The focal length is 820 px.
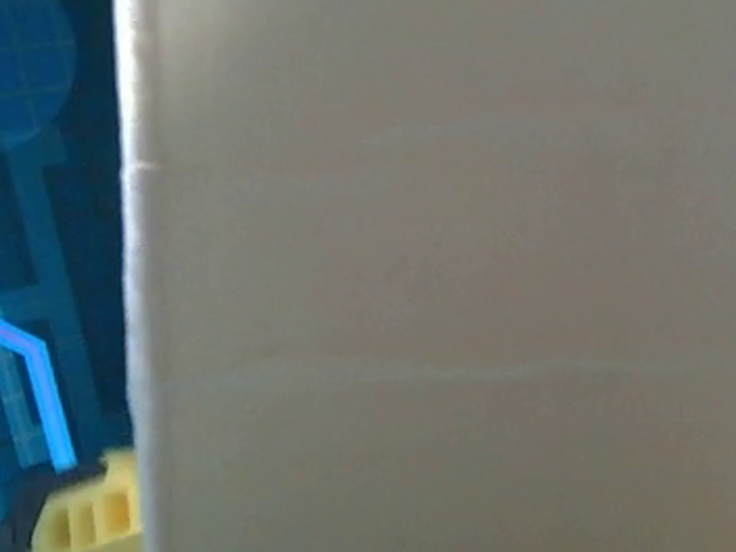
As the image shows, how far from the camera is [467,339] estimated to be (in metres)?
0.053

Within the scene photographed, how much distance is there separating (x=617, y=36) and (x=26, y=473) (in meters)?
0.808

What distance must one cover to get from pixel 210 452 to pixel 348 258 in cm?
1.6

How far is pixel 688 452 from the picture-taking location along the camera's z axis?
53 millimetres

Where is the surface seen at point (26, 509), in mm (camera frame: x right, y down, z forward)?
(-90, 61, 231)

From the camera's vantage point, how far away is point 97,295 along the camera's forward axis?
30.20 inches

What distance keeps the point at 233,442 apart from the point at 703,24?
0.132 ft

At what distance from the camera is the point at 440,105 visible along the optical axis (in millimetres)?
50

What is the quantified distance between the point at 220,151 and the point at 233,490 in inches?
0.86

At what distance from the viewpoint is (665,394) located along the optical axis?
0.052 metres

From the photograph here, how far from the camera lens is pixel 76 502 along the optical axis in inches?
8.63

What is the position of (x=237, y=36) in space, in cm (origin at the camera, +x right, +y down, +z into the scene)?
(-0.8, -1.5, 5.0)

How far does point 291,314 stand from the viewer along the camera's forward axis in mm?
53

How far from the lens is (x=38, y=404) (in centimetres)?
76.2

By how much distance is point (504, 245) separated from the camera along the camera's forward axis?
0.052m

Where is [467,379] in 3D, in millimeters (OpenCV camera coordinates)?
(6, 7, 53)
